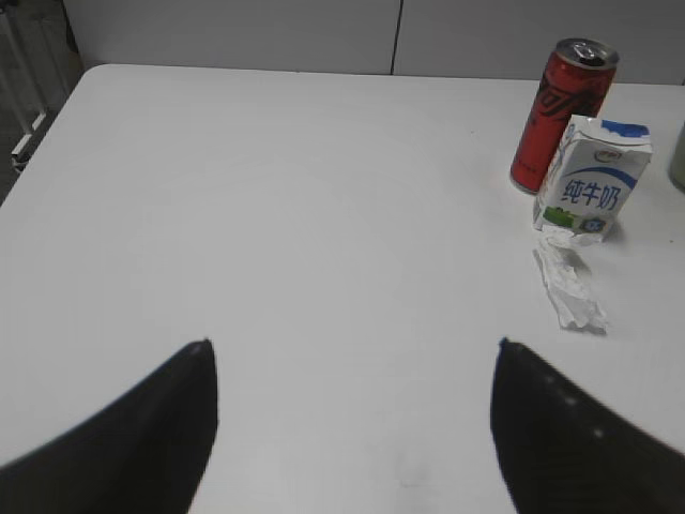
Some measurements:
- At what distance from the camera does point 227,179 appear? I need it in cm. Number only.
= 53.4
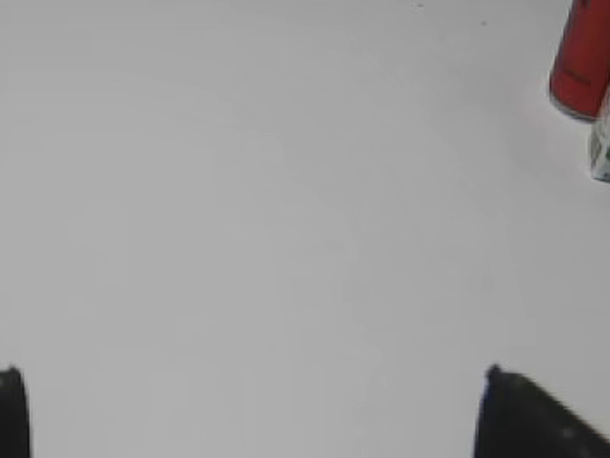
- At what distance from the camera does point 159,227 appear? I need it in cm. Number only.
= 46.5
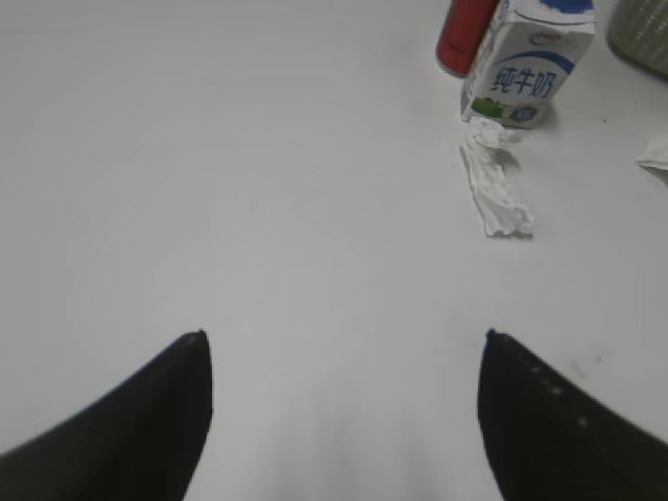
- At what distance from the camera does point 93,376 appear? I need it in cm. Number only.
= 31.3
